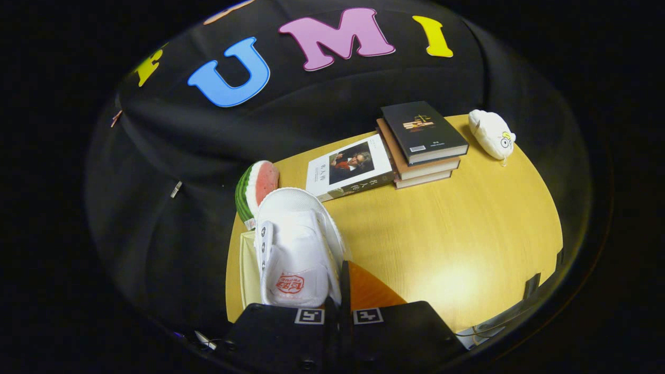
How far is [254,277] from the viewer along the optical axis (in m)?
0.299

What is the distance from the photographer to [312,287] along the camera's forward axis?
0.306ft

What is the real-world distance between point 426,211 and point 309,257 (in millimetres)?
364

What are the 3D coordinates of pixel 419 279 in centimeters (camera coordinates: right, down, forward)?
(19.0, 23.2, 29.6)

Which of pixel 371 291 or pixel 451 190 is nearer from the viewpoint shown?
pixel 371 291

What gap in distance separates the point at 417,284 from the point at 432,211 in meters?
0.208

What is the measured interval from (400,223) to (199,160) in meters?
0.969

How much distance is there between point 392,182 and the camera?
0.472 meters

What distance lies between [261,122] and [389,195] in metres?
0.602

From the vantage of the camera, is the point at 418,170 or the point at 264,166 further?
the point at 264,166

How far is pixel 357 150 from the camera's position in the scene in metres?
0.514

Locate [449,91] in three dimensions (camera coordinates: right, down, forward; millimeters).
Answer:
(540, -529, 554)

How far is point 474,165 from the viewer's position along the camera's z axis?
39.4 centimetres

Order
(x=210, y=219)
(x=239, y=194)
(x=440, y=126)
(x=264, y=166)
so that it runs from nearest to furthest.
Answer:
(x=440, y=126) < (x=239, y=194) < (x=264, y=166) < (x=210, y=219)

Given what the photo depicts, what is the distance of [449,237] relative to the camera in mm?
322

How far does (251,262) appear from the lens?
317mm

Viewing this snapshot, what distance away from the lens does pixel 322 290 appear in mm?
90

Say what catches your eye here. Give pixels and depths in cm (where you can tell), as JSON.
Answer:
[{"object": "watermelon slice", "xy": [255, 190], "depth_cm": 51.0}, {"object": "plush toy", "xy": [490, 133]}, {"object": "pale box wall", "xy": [248, 267], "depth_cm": 30.2}, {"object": "white shoe", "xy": [294, 246], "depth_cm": 13.3}, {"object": "worktop", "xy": [461, 235], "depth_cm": 31.0}, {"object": "orange panel", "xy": [369, 291], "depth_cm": 8.9}]
